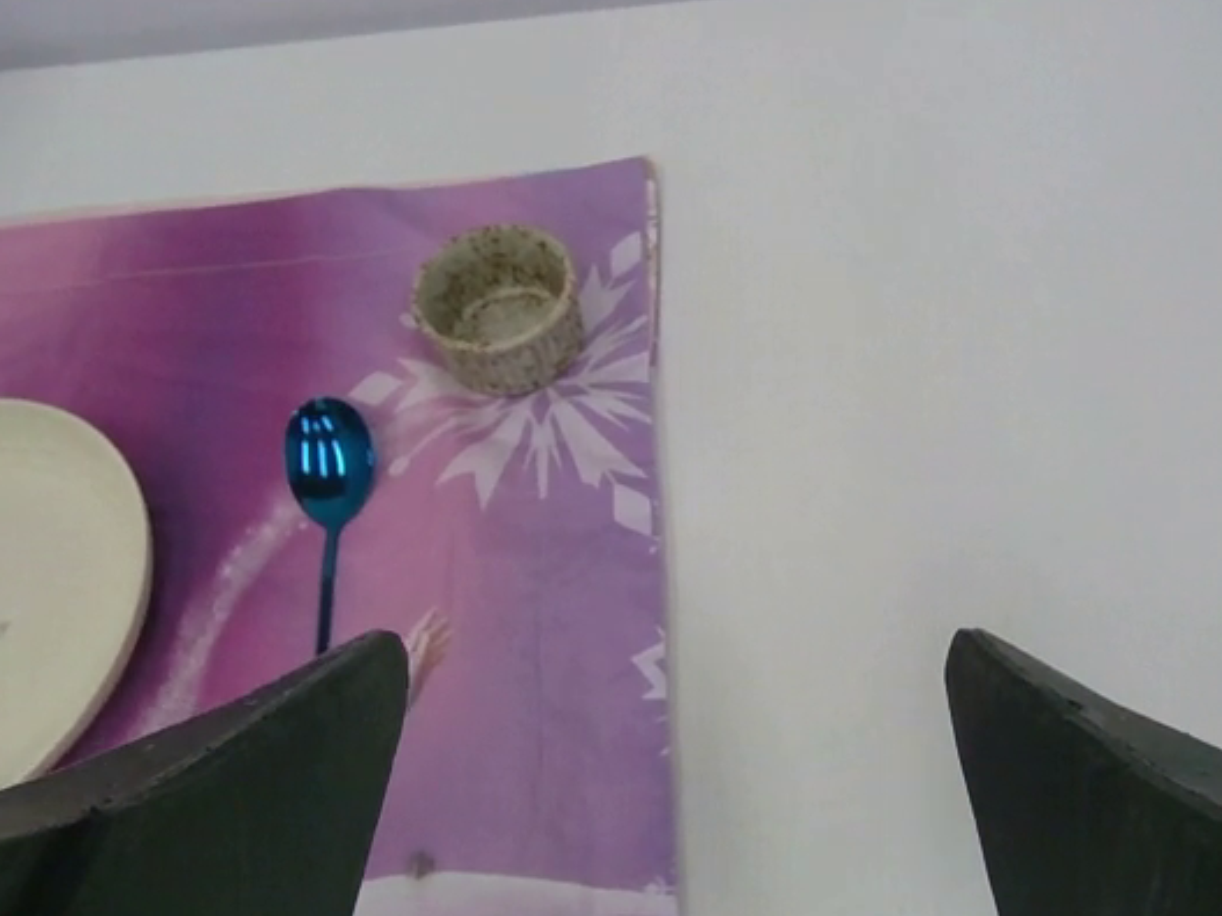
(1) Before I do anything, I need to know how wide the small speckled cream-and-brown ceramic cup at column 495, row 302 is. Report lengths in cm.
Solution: around 7.1 cm
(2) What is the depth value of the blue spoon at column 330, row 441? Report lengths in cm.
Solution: around 37.3 cm
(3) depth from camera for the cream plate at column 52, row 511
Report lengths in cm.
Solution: around 39.2 cm
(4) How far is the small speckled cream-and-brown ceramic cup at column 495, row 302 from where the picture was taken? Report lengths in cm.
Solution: around 42.8 cm
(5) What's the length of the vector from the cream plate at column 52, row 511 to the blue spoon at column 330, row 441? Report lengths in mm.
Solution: around 135 mm
